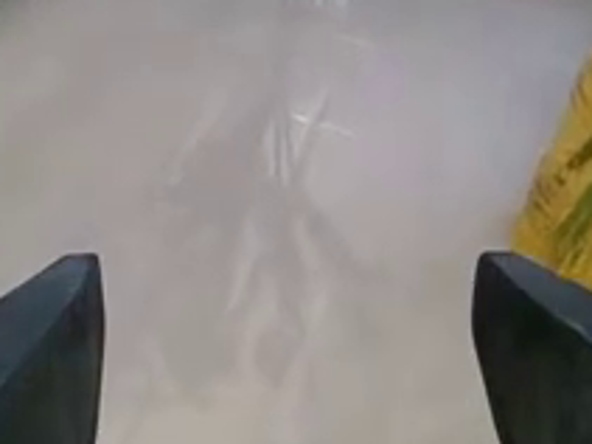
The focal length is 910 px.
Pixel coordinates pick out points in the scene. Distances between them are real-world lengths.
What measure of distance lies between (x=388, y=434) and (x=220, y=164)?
151mm

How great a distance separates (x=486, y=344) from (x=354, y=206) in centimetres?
30.7

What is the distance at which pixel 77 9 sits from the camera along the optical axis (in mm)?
494

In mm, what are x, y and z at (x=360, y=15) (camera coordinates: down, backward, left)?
(-129, -564, -39)

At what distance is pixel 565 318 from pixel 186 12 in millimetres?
456

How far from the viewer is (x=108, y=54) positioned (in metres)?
0.47

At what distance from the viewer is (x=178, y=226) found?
37.6 centimetres

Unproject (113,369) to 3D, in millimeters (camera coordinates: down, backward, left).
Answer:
(50, -313, 63)

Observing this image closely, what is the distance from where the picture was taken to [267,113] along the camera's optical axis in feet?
1.50

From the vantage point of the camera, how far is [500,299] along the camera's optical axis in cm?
10.2

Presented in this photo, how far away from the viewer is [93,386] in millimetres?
99

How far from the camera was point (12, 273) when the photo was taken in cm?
33.6

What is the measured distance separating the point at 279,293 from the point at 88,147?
0.373 feet

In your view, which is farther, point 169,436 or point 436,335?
point 436,335

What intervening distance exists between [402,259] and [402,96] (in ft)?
0.44

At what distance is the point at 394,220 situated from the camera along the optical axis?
41.2 cm

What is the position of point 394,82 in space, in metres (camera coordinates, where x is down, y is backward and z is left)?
(-0.077, -0.506, -0.053)

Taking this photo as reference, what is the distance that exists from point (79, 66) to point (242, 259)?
0.15 meters

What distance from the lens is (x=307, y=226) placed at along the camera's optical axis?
1.296 feet

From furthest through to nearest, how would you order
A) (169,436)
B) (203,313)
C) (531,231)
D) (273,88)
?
1. (273,88)
2. (531,231)
3. (203,313)
4. (169,436)

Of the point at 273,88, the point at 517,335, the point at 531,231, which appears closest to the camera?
the point at 517,335

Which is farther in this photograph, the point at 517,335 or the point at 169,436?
the point at 169,436

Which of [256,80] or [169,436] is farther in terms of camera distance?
[256,80]
